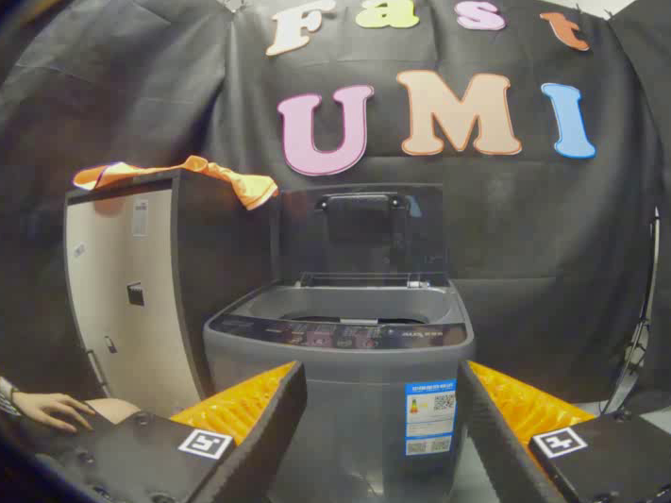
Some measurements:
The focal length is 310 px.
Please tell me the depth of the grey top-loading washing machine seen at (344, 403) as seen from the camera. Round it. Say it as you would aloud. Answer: thirty-five centimetres
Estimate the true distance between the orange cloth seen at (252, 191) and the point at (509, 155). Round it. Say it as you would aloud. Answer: sixty-five centimetres
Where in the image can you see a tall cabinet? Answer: (132, 299)
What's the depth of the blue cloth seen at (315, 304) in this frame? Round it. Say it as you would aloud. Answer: no blue cloth in view
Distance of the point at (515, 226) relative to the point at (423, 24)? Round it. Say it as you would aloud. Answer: eighty-two centimetres
